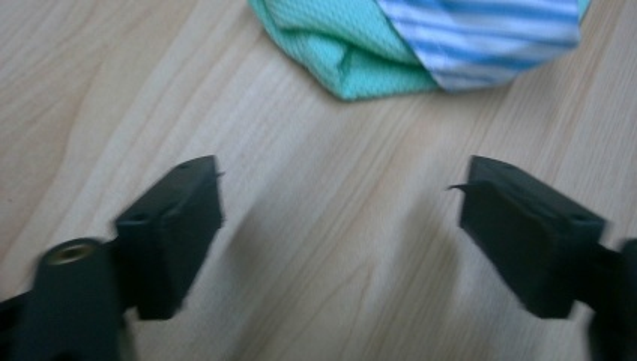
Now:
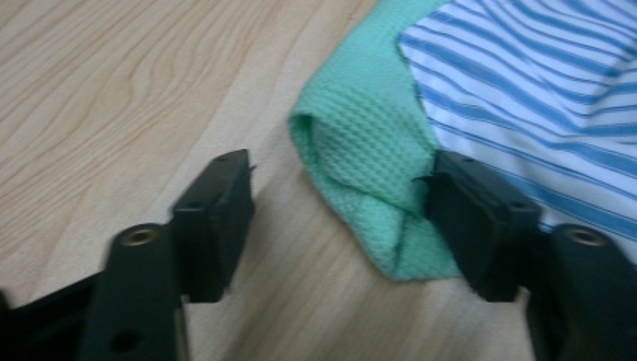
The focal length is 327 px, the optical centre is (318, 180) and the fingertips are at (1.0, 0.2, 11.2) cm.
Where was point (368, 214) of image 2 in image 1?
[320, 47]
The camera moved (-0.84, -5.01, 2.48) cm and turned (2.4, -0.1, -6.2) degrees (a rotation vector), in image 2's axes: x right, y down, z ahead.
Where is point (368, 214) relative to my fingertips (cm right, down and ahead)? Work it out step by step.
Same point in image 1: (320, 47)
Lens distortion: small
Without the rotation = (320, 47) rotated by (-2.4, 0.1, 6.2) degrees = (334, 64)
Disparity in y = 64 - 214 = -150 px
Pixels from centre = 64 - 180 = -116 px
Depth = (focal length * move down - pixels from centre * move ahead) / disparity = (327 * (-5.01) - (-116) * 2.48) / (-150) = (-1638.27 - (-287.68)) / (-150) = -1350.59 / (-150) = 9.0 cm
Right of the camera = (x - centre x) * depth / focal length = (368 - 318) * 9.0 / 327 = 1.4 cm
Down from the camera = (y - centre y) * depth / focal length = (214 - 180) * 9.0 / 327 = 0.9 cm
From the fingertips = (right, down, depth) - fingertips = (1.4, 0.9, 9.0) - (1.0, 0.2, 11.2) = (0.4, 0.7, -2.2) cm
Between the fingers? yes
